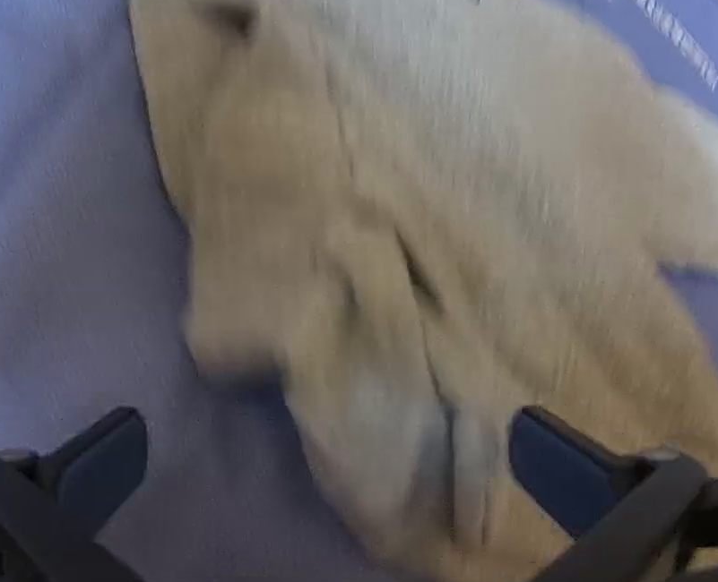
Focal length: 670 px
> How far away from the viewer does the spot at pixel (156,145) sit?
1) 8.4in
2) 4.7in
1) 8.4in
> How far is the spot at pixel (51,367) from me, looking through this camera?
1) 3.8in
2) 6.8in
2) 6.8in
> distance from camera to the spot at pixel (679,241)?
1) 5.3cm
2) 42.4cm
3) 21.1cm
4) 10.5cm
2) 42.4cm
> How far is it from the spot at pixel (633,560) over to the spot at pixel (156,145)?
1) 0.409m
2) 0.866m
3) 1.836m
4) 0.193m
4) 0.193m
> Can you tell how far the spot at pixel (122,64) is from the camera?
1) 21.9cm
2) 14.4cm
1) 21.9cm
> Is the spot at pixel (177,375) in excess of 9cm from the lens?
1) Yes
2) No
1) Yes
